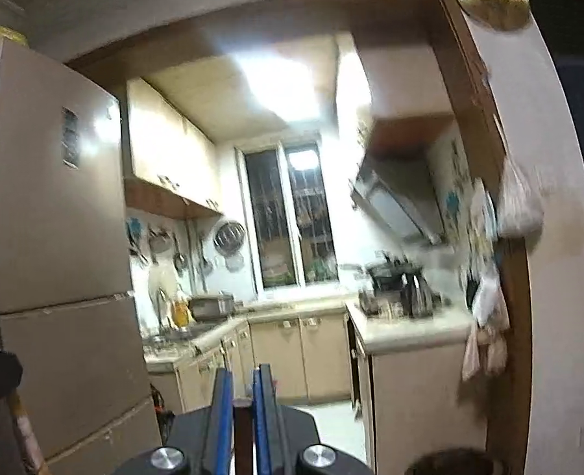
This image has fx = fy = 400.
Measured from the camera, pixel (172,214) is 301 centimeters away.
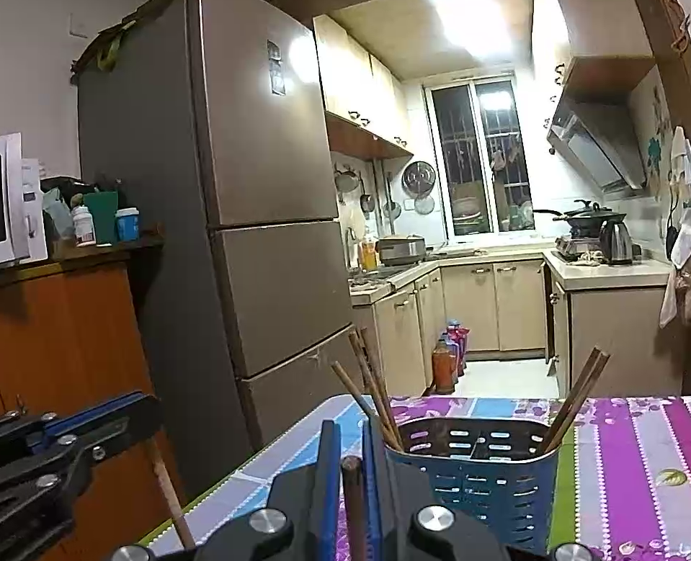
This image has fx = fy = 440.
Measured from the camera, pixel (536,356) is 301 centimeters away.
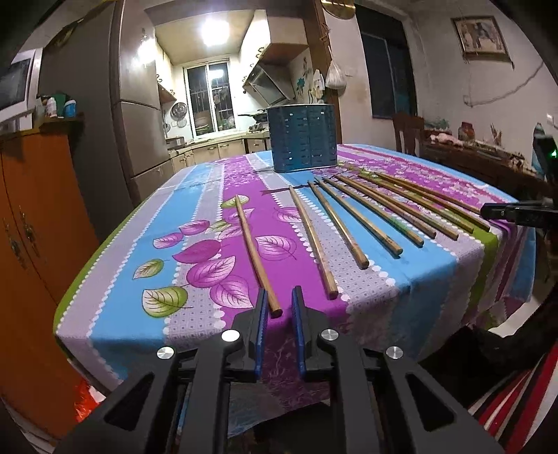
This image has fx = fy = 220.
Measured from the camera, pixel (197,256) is 19 centimeters away.
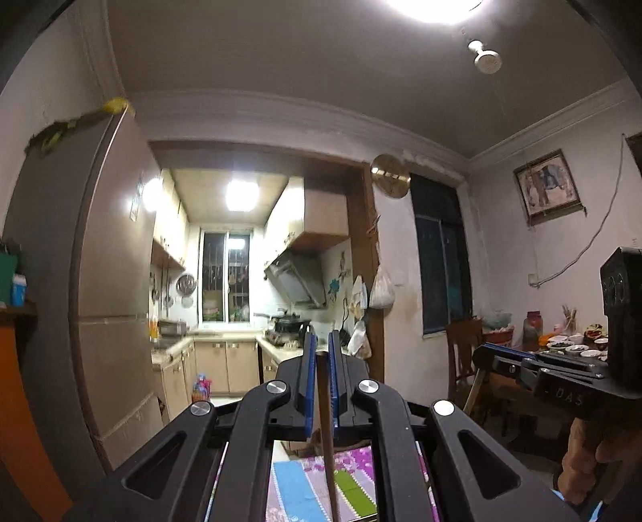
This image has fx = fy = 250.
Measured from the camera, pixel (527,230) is 157 centimeters away.
